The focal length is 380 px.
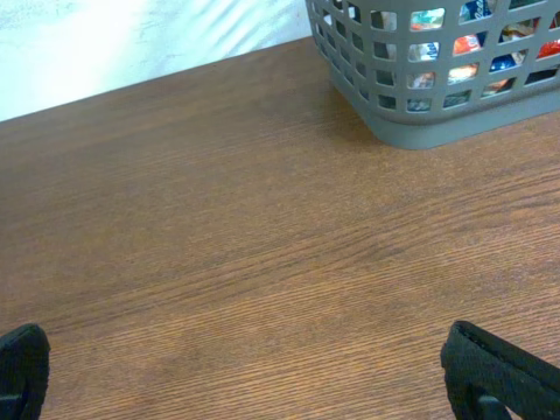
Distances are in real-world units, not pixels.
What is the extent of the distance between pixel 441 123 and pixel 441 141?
0.023 meters

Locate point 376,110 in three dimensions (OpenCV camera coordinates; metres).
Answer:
(0.084, -0.087, 0.336)

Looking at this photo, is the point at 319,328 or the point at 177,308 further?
the point at 177,308

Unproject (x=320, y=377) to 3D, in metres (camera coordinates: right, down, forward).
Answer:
(0.023, 0.098, 0.222)

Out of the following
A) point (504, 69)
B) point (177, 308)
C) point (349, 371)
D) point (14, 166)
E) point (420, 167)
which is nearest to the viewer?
point (349, 371)

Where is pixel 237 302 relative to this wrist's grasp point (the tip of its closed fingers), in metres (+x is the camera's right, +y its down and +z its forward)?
(-0.024, 0.031, 0.171)

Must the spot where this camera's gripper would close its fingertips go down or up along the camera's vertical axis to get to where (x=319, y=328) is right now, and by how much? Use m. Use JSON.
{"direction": "down", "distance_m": 0.042}

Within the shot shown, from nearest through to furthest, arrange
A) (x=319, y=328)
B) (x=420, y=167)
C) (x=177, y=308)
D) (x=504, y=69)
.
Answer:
(x=319, y=328) → (x=177, y=308) → (x=504, y=69) → (x=420, y=167)

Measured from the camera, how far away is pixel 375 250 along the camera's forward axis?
0.280 metres

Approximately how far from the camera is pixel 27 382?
0.075 m

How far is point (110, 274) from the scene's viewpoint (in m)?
0.302

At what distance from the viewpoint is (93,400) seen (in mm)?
231

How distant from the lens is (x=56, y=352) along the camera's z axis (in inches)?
10.18

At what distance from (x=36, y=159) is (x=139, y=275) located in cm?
27.5

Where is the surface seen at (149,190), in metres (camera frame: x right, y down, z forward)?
(-0.130, -0.019, 0.373)

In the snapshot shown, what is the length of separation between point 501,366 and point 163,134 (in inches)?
16.77

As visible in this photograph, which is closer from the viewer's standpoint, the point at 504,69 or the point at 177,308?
the point at 177,308

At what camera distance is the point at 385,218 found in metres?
0.299

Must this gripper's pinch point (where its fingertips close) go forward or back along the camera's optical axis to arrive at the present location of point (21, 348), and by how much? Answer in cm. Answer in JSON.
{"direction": "back", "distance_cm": 1.9}

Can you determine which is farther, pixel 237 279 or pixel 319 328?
pixel 237 279

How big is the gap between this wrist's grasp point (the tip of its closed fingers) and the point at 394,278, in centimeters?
18.6

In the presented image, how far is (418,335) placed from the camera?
23.0 cm

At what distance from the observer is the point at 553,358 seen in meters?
0.211

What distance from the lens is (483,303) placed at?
0.238 meters

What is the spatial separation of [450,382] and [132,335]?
0.733ft

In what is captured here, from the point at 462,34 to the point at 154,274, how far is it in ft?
0.924

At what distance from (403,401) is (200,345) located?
126 mm
